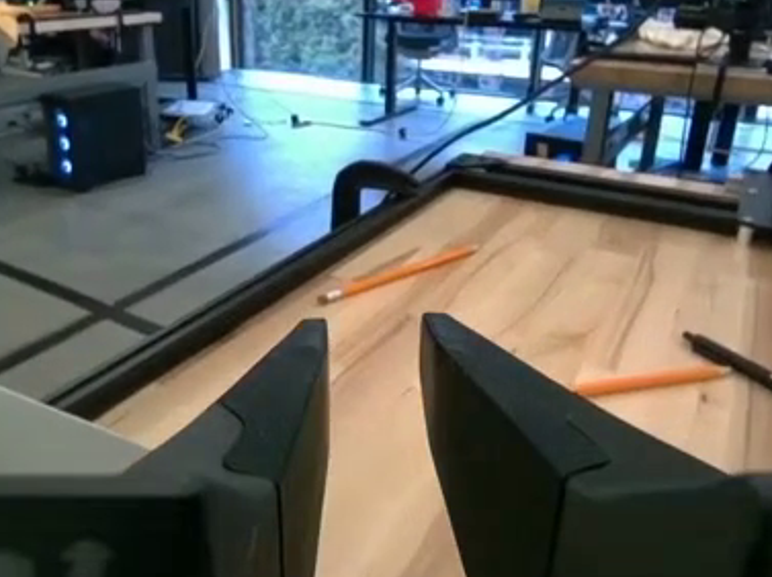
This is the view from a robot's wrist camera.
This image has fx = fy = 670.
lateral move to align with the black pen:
right 26.2 centimetres
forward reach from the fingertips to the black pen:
30.1 centimetres
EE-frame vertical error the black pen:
down 17.5 centimetres
